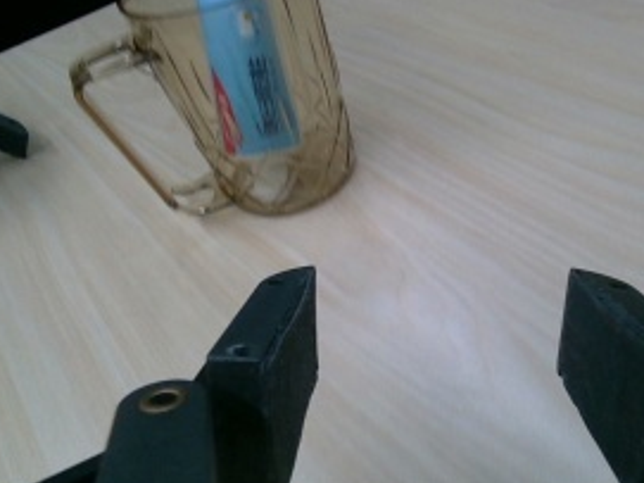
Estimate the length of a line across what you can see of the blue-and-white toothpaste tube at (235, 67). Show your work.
Actual size ≈ 2.5 cm
Opposite edges: (212, 72), (278, 59)
Apparent size = sqrt((278 - 212)^2 + (72 - 59)^2) = 67 px
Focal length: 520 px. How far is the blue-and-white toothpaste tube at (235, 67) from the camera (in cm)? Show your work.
Distance = focal length * actual size / apparent size = 520 * 2.5 / 67 = 19.4 cm
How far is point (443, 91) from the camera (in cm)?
30.4
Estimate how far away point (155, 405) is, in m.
0.066
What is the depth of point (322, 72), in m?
0.219
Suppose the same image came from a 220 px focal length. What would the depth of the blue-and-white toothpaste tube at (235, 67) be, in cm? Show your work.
Distance = focal length * actual size / apparent size = 220 * 2.5 / 67 = 8.2 cm
